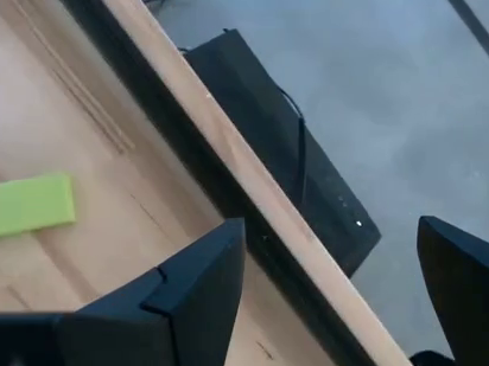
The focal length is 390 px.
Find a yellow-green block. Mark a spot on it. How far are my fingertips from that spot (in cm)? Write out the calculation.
Where the fingertips would meet: at (337, 232), depth ~ 10.9 cm
Yellow-green block: at (16, 206), depth ~ 21.4 cm
Forward = object depth - fingertip depth = 21.4 - 10.9 = 10.5 cm
Right of the fingertips ~ -17.0 cm
Down from the fingertips ~ 0.4 cm
Total distance = sqrt(forward**2 + right**2 + down**2) = sqrt(10.5**2 + (-17.0)**2 + 0.4**2) = 20.0 cm
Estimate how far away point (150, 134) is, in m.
0.26
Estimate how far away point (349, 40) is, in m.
1.34
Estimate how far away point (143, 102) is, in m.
0.26
